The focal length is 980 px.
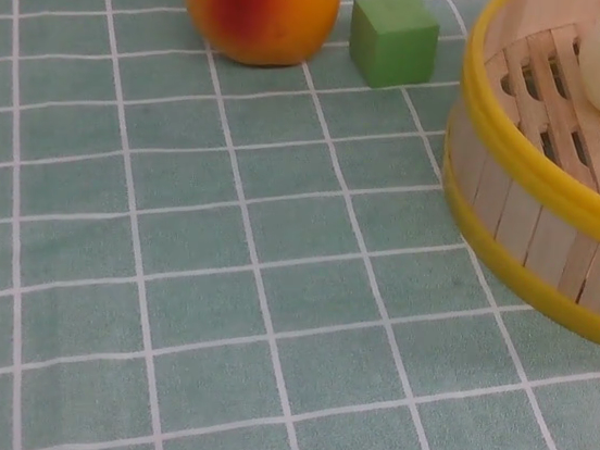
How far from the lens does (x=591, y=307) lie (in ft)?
1.271

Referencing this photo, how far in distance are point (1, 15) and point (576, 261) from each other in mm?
336

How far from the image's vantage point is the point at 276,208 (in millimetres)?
443

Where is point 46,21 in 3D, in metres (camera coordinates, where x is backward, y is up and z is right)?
(-0.540, 0.108, -0.134)

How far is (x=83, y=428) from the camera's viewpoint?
35.6 cm

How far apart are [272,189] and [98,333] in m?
0.109

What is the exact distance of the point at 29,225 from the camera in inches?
16.90

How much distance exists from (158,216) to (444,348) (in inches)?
5.49

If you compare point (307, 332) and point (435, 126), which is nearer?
point (307, 332)

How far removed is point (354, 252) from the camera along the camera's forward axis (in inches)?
16.74

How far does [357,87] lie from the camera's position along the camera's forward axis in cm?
51.2

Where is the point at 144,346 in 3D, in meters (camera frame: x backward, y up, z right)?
(-0.385, -0.047, -0.061)

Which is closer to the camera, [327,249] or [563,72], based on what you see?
[327,249]

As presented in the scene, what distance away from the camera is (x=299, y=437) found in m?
0.356

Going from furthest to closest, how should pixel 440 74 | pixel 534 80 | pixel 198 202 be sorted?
pixel 440 74, pixel 534 80, pixel 198 202

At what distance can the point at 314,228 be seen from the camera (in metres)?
0.435

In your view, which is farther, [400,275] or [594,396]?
[400,275]

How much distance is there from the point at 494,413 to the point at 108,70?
0.269m

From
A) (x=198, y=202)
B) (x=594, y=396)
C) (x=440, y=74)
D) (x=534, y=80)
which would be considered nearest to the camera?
(x=594, y=396)

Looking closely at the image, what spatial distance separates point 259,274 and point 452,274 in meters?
0.083

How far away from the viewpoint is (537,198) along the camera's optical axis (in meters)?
0.378

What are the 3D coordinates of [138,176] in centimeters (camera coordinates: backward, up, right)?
(-45.5, 2.2, -7.3)

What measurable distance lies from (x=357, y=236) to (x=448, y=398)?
3.65 inches
